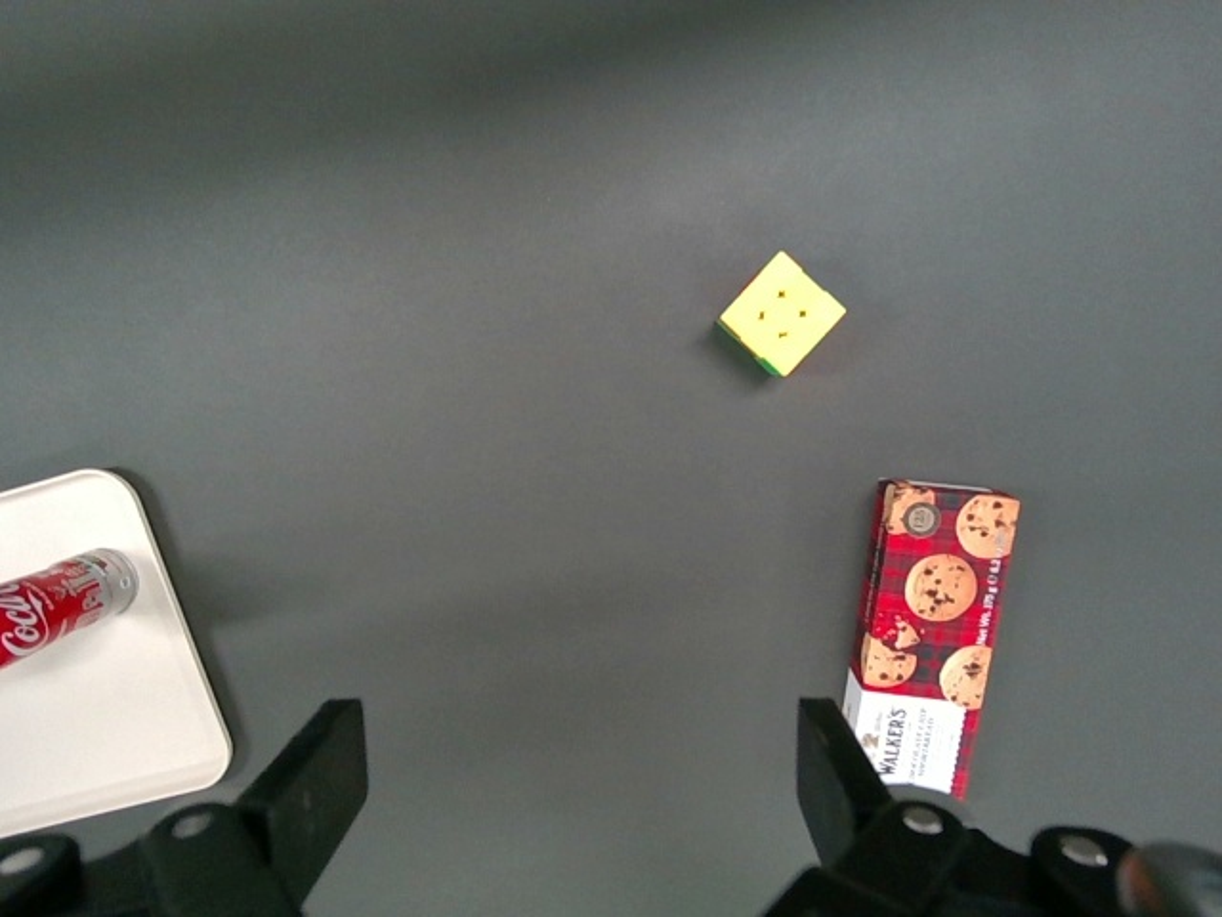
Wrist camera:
the cookie box physical width = 3.6 inches
length estimate for the cookie box = 8.5 inches
